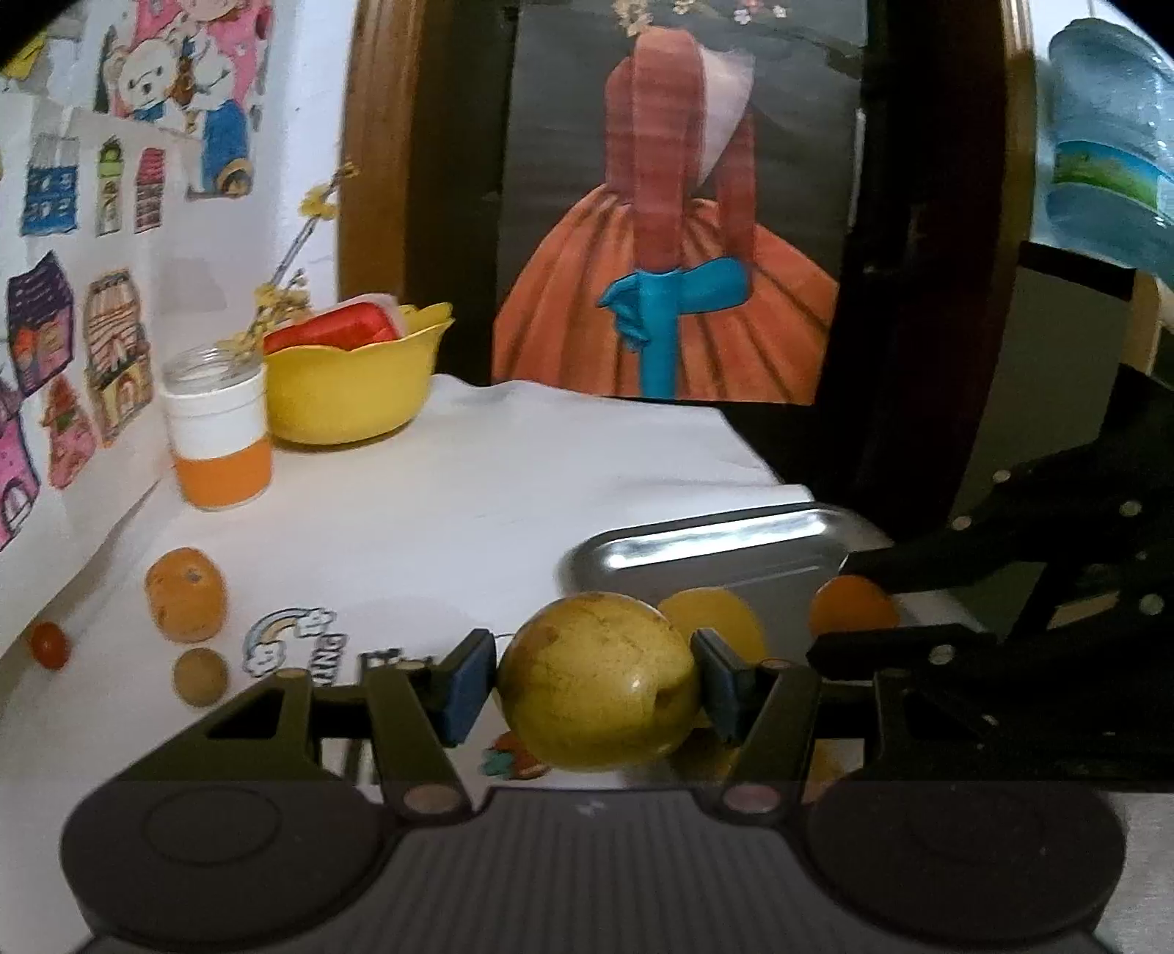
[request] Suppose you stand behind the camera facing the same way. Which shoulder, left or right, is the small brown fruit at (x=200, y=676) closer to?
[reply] Left
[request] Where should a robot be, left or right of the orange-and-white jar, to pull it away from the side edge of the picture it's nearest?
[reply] Right
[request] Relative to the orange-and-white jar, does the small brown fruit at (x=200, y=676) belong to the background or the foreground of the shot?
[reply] The foreground
